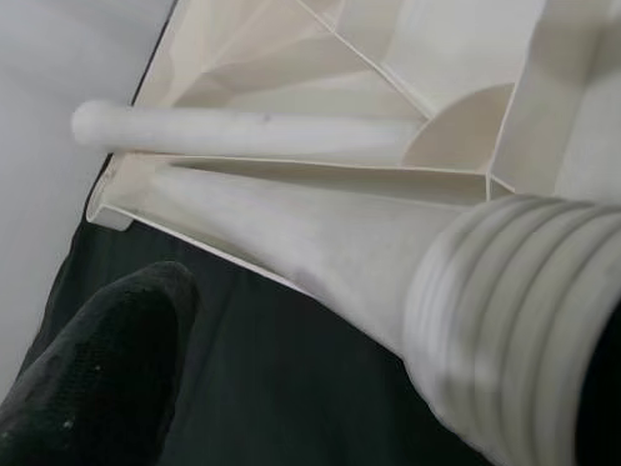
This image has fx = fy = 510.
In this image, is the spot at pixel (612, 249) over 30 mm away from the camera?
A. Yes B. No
A
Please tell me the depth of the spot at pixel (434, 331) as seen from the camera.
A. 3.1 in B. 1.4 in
A
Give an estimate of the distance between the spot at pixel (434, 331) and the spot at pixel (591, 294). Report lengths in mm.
24 mm
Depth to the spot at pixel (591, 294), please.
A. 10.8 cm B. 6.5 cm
B
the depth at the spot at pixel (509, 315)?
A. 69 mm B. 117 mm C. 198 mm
A
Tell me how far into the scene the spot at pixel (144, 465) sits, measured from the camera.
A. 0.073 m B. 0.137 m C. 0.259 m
A
